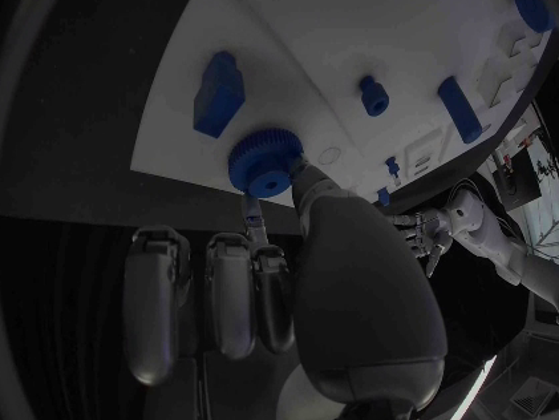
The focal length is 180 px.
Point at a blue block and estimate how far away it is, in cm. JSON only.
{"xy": [221, 92], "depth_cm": 5.5}
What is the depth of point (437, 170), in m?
0.312
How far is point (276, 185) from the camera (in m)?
0.137
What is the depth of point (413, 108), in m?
0.106
